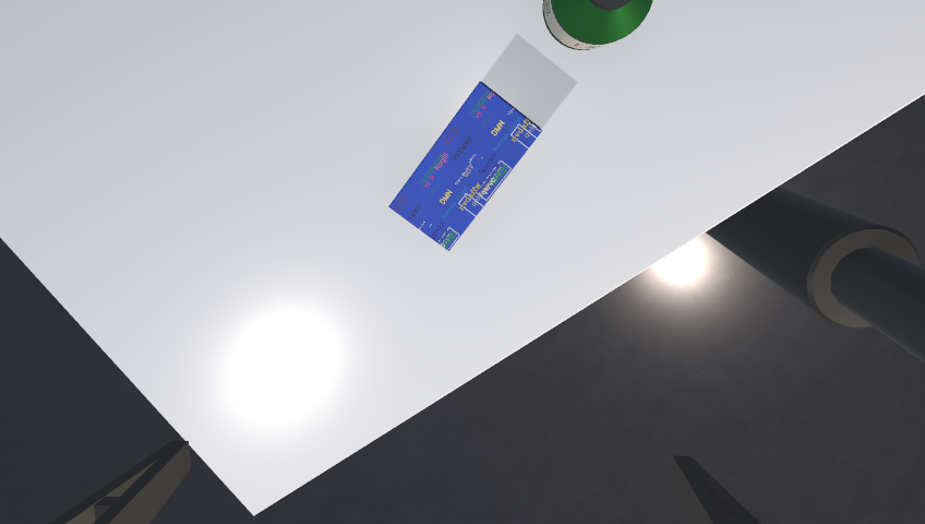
In the tool frame, the point at <645, 47> is offset from the fingertips by 13.8 cm to the right, 11.8 cm up and 40.4 cm forward.
The point at <363, 13> is located 44.1 cm from the end effector's fingertips.
Straight-line range from the fingertips to the box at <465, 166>: 36.3 cm.
According to the wrist camera, the point at <303, 56> sits relative to the claw's center line at 11.3 cm up.
With the gripper as reference, the point at <303, 56> sits to the left.
The remaining forward travel before the fingers are even with the point at <303, 56> is 41.0 cm.
